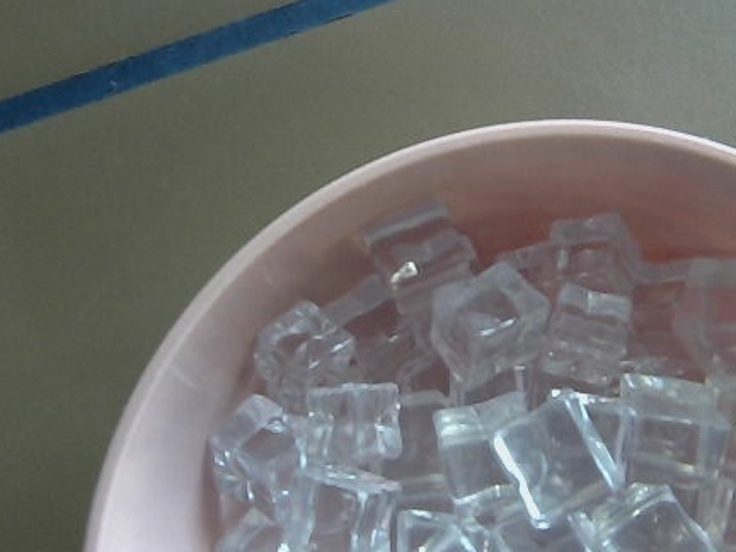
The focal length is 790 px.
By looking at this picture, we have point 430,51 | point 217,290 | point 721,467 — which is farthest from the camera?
point 430,51

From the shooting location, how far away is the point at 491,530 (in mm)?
201

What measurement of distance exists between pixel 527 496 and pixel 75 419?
15.1 cm

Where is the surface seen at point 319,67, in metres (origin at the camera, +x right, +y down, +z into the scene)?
(-0.016, -0.069, 0.262)

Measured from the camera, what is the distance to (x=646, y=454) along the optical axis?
19.9 centimetres

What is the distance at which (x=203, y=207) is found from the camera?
10.39 inches

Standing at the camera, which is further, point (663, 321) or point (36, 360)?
point (36, 360)

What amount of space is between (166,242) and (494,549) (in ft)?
0.467

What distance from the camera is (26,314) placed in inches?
10.49

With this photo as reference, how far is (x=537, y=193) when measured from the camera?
198 millimetres

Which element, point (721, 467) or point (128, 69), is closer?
point (721, 467)

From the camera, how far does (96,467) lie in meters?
0.266

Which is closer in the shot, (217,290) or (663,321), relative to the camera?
(217,290)

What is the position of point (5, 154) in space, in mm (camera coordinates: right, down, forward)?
(-118, -40, 266)

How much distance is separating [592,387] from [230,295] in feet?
0.318

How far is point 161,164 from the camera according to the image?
0.867ft

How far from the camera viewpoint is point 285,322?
20.9 cm

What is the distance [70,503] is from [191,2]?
16.9 centimetres

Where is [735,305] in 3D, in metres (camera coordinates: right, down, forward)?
(0.095, 0.008, 0.198)

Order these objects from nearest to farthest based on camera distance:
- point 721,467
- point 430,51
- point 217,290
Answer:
point 217,290 → point 721,467 → point 430,51

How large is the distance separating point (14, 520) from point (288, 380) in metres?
0.121

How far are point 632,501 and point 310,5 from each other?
182mm

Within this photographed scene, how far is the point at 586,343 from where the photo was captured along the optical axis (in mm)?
202
